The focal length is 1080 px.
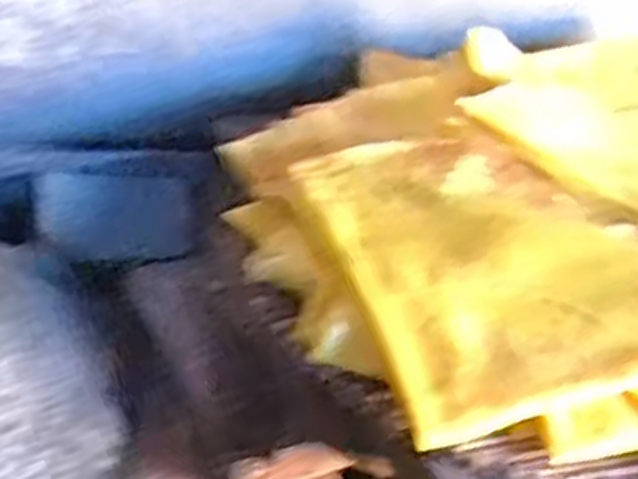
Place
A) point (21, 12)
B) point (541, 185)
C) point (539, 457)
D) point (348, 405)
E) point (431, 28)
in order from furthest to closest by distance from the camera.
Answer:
point (431, 28) → point (21, 12) → point (541, 185) → point (348, 405) → point (539, 457)

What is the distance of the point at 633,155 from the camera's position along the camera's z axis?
0.804 metres

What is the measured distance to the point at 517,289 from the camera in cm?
62.5

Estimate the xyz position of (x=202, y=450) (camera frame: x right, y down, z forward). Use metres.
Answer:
(-0.076, 0.138, 0.703)

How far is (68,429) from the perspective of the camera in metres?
0.665

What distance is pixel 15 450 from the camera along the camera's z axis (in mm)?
643

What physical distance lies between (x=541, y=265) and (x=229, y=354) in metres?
0.236

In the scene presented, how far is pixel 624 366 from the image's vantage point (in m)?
0.577

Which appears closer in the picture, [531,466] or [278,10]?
[531,466]

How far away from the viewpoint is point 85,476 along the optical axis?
2.169 feet

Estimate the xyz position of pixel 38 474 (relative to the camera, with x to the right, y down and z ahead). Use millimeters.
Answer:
(-166, 140, 646)

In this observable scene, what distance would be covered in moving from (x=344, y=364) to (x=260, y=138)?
0.775 feet

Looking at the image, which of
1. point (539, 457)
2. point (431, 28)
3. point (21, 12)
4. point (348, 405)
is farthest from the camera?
point (431, 28)

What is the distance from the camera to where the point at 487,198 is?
68.9cm

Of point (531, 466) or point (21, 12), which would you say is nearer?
point (531, 466)

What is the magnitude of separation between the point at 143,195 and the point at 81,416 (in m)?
0.230

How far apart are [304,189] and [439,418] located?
0.210 meters

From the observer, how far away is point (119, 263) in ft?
2.785

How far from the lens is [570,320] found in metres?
0.605

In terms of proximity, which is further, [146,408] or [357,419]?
[146,408]

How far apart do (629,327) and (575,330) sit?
0.099 feet

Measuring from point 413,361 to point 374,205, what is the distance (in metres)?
0.141

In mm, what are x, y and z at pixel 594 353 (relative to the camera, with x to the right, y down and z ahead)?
(153, 63, 584)
